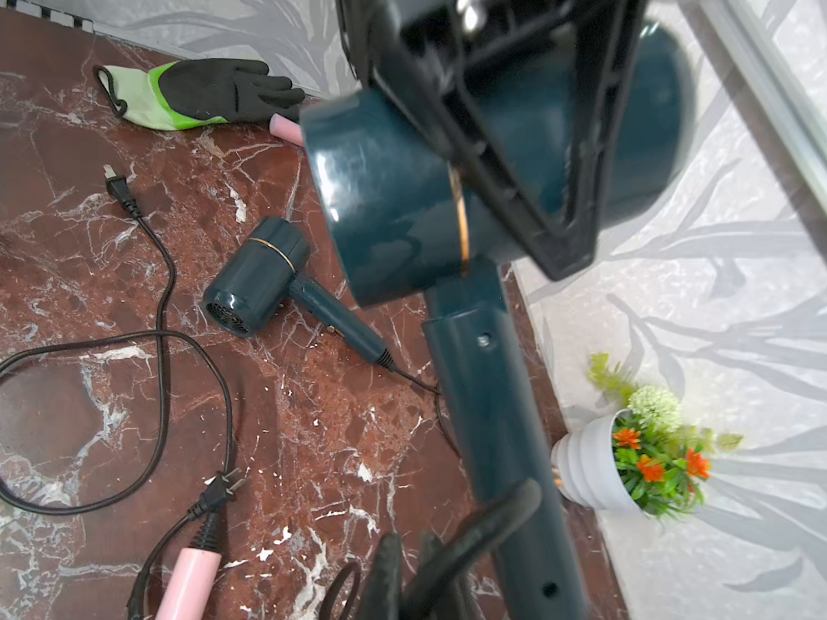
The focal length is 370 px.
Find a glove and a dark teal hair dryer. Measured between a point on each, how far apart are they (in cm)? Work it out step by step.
Glove: pixel (190, 93), depth ~ 46.8 cm
Dark teal hair dryer: pixel (508, 137), depth ~ 10.4 cm
Difference across the image ~ 37.8 cm
Depth difference = 46.8 - 10.4 = 36.4 cm
Straight-line distance = sqrt(difference across the image**2 + depth difference**2) = sqrt(37.8**2 + 36.4**2) = 52.5 cm
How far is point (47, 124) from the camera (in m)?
0.394
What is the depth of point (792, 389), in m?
0.423
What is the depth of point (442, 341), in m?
0.134
